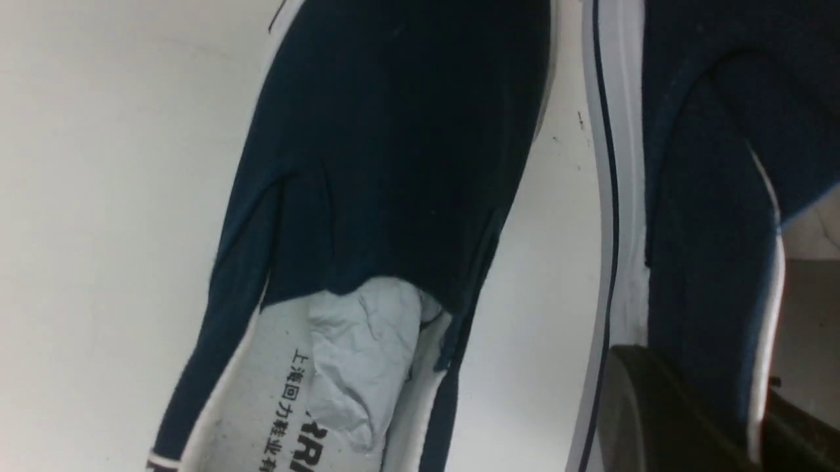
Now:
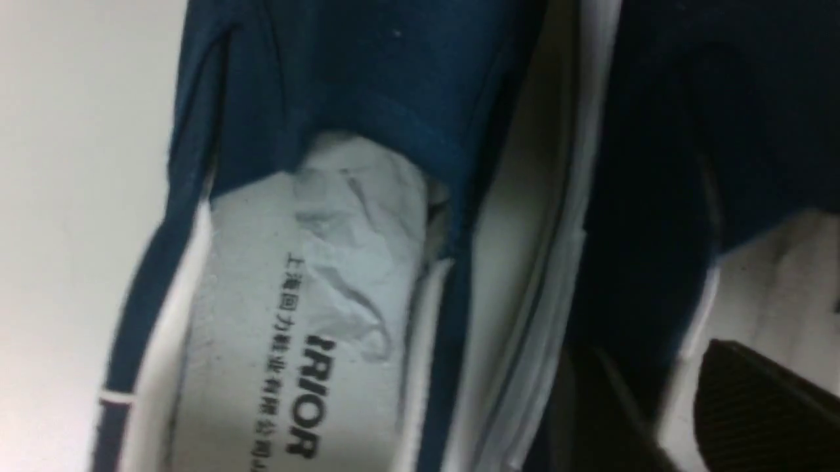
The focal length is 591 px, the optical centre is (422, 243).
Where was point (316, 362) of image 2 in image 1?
[308, 448]
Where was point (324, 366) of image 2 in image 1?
[314, 452]
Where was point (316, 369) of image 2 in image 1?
[308, 454]
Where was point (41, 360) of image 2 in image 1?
[41, 425]
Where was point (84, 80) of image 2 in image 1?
[132, 182]
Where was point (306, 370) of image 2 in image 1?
[299, 454]
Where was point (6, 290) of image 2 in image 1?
[21, 356]
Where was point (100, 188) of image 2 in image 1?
[128, 274]
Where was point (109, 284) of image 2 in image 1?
[119, 361]
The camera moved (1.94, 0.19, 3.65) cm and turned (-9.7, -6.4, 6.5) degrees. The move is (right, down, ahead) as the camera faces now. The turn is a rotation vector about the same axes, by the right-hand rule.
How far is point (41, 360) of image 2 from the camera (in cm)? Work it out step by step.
Same point in image 1: (41, 425)
Lens distortion: small
Corrected for the turn = (41, 425) rotated by (9.7, 6.4, -6.5) degrees = (156, 347)
Disparity in x = 156 − 41 = 115 px
Pixels from centre = 156 − 422 = -266 px
Depth = (focal length × move right − pixels from centre × move ahead) / disparity = (591 × 1.94 − (-266) × 3.65) / 115 = (1146.54 − (-970.9)) / 115 = 2117.44 / 115 = 18.4 cm
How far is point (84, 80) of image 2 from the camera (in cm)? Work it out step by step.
Same point in image 1: (132, 182)
Lens distortion: small
Corrected for the turn = (132, 182) rotated by (9.7, 6.4, -6.5) degrees = (193, 113)
Disparity in x = 193 − 84 = 109 px
Pixels from centre = 193 − 422 = -229 px
Depth = (focal length × move right − pixels from centre × move ahead) / disparity = (591 × 1.94 − (-229) × 3.65) / 109 = (1146.54 − (-835.85)) / 109 = 1982.39 / 109 = 18.2 cm
